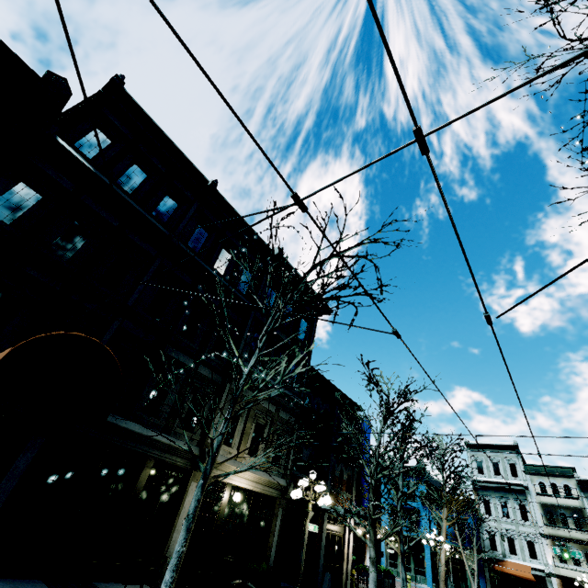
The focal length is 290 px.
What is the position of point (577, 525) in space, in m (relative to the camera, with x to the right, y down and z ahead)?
(26.72, 21.87, 27.72)

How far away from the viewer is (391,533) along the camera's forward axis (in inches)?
476

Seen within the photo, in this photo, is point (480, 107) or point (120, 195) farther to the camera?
point (120, 195)

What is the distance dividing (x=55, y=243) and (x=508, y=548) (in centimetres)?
4417

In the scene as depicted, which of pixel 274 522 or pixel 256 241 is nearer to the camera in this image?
pixel 274 522

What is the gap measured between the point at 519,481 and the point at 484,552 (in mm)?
8049

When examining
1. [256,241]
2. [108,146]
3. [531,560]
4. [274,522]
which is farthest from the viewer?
[531,560]

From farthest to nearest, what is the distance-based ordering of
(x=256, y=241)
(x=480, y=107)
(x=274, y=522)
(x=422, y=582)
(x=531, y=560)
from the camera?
1. (x=422, y=582)
2. (x=531, y=560)
3. (x=256, y=241)
4. (x=274, y=522)
5. (x=480, y=107)

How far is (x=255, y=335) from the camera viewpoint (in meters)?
14.7

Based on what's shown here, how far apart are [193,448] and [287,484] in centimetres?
532

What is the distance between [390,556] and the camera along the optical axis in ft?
112

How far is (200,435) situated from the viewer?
1129 cm

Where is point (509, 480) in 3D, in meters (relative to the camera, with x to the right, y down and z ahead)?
(23.54, 20.33, 32.12)

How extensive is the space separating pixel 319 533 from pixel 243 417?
26.8 feet

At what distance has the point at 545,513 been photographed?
29.2 metres

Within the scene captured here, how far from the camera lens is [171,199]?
12984mm

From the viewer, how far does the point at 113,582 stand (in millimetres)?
8156

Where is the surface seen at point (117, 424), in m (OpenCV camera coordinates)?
(-5.32, 3.91, 8.84)

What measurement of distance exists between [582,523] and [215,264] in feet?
133

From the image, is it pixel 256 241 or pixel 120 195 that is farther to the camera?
pixel 256 241

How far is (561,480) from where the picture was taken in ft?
98.2

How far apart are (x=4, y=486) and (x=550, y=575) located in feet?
136

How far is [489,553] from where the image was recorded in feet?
88.7
